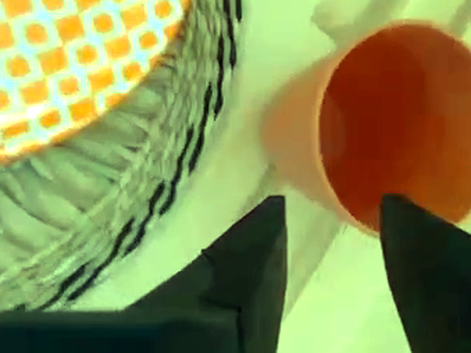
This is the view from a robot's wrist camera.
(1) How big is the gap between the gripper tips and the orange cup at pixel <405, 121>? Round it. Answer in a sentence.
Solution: The Euclidean distance from the gripper fingertips to the orange cup at pixel <405, 121> is 0.13 m.
